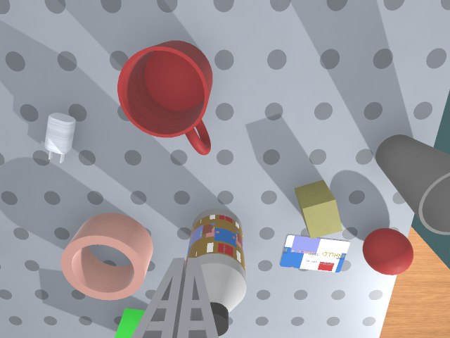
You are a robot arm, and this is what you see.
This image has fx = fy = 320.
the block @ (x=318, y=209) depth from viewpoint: 0.351 meters
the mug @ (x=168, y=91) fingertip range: 0.271 meters
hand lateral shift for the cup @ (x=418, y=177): right: 0.187 meters
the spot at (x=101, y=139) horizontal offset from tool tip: left: 0.125 meters
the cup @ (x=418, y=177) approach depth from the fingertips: 0.170 meters
